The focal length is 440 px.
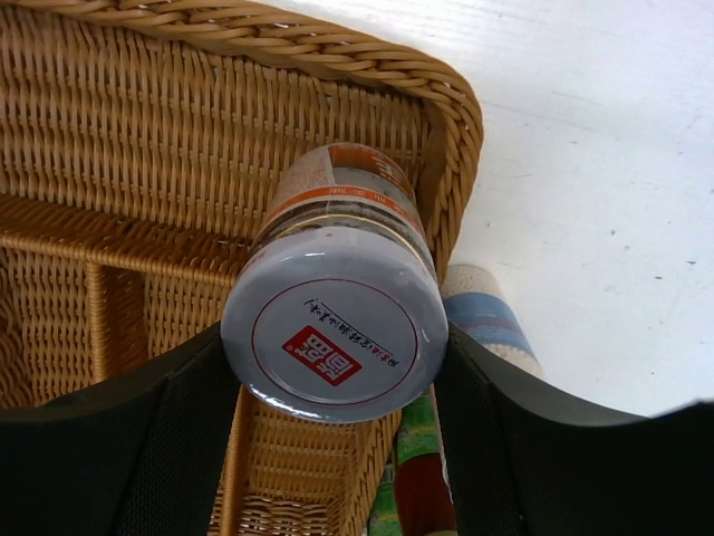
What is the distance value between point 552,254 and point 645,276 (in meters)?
0.069

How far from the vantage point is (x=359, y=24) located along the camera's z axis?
0.749ft

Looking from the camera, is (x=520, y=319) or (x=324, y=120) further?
(x=520, y=319)

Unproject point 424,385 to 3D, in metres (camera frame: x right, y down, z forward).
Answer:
(0.020, 0.033, 0.130)

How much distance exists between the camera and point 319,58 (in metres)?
0.184

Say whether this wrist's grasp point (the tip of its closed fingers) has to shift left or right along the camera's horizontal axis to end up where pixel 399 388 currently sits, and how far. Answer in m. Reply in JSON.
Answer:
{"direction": "right", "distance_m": 0.019}

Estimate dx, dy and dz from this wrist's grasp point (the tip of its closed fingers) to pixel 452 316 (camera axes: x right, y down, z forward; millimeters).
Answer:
(60, 7, 98)

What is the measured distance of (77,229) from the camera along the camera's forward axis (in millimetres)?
249

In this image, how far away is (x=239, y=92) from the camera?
9.37 inches

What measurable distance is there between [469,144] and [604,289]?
0.572 ft

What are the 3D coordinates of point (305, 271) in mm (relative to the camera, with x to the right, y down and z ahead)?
(-13, -1, 111)

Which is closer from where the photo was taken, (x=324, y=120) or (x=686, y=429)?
(x=686, y=429)

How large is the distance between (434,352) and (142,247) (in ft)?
0.628

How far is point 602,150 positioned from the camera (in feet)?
0.841

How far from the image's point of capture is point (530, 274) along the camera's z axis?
297mm

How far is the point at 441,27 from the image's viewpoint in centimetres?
22.8

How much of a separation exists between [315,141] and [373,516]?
0.281m

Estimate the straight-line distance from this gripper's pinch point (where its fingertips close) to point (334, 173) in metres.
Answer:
0.053

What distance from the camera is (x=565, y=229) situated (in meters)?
0.281

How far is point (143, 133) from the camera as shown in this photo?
0.822ft

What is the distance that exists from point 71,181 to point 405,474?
10.76 inches

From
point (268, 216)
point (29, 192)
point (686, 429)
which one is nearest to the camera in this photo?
point (686, 429)

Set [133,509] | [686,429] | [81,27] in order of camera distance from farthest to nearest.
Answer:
1. [81,27]
2. [133,509]
3. [686,429]

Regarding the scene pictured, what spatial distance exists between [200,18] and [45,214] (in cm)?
15.9

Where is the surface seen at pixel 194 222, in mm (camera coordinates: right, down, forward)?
(-103, -33, 277)

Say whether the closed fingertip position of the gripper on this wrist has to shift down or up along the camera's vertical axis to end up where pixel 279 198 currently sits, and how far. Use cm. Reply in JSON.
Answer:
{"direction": "up", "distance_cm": 4.4}

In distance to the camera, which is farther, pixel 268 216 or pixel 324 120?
pixel 324 120
